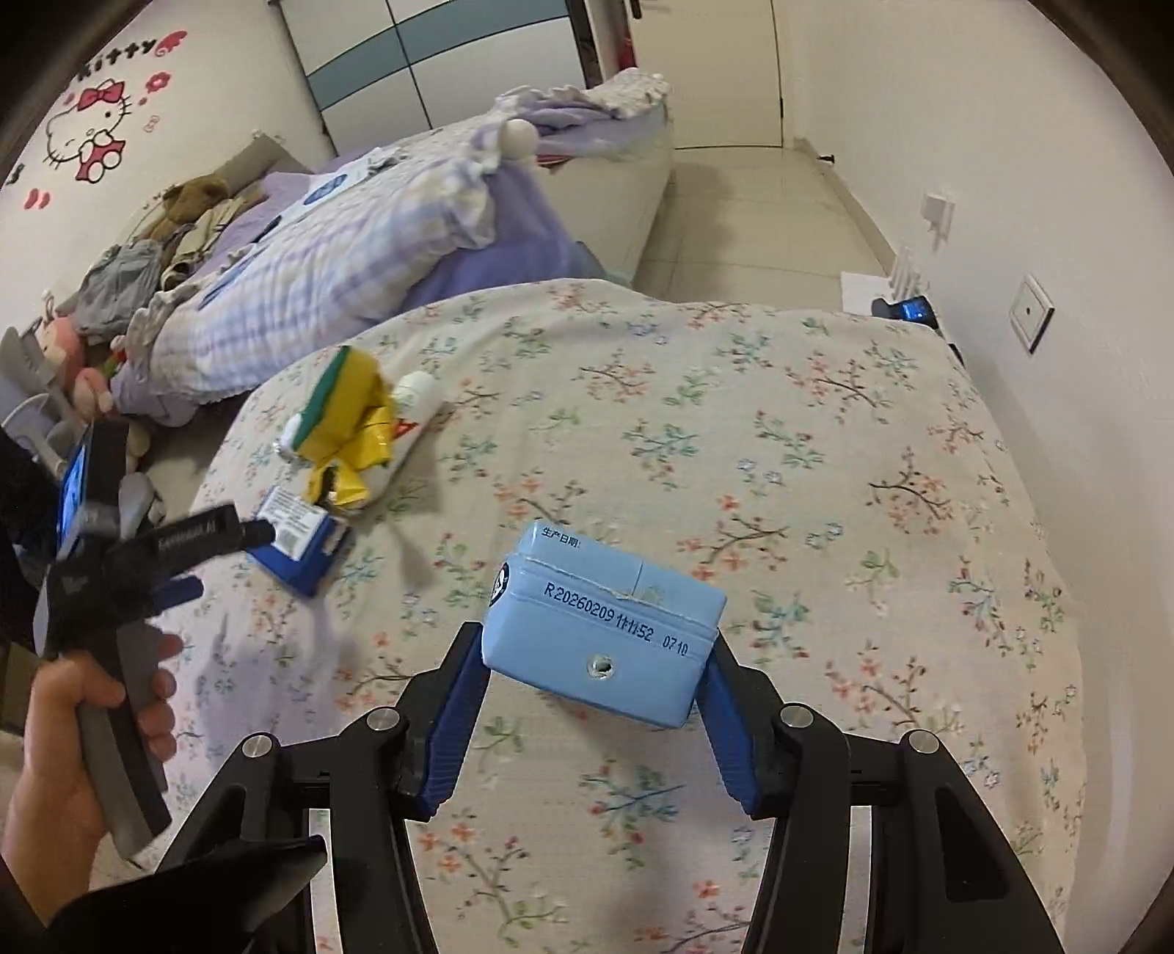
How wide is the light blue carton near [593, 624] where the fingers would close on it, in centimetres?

3.5

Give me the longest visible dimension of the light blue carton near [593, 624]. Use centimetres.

5.2

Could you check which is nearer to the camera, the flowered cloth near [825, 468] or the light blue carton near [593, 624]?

light blue carton

